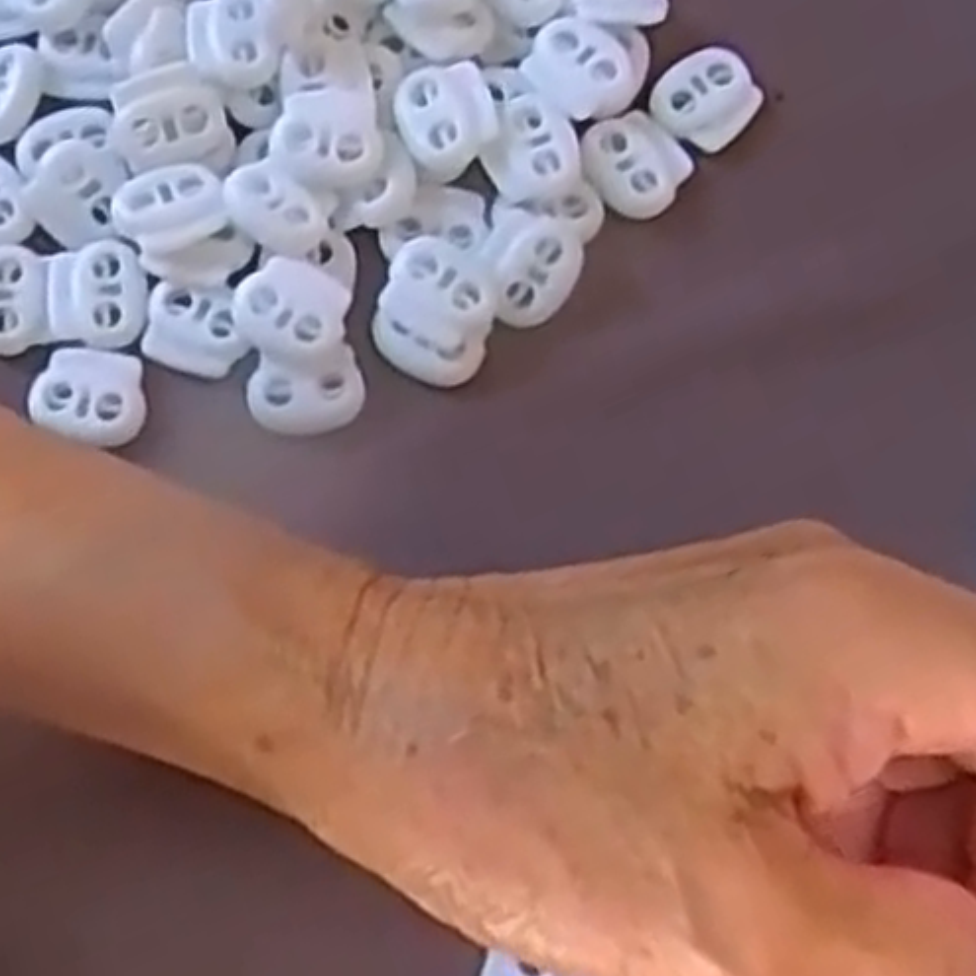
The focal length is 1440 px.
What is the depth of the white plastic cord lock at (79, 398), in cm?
28.0
